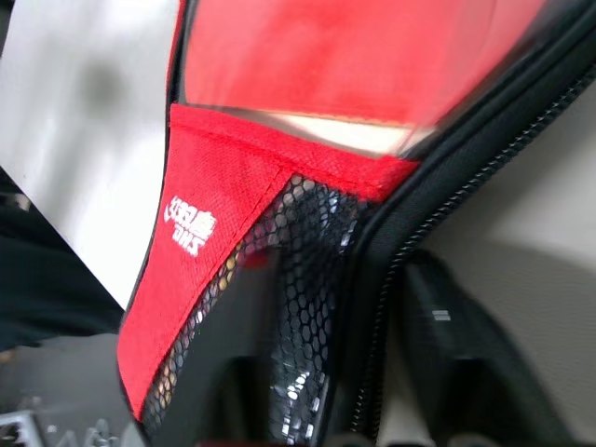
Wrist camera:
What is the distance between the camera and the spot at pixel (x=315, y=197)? The depth is 91 millimetres.
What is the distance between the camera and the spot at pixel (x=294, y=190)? The depth is 96 millimetres.
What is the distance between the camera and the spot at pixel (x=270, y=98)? The depth is 123 millimetres.
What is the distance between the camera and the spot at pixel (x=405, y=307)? The depth is 79 millimetres.
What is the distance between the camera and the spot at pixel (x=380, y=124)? The depth is 93 millimetres.
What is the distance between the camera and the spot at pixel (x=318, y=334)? The depth is 85 millimetres.
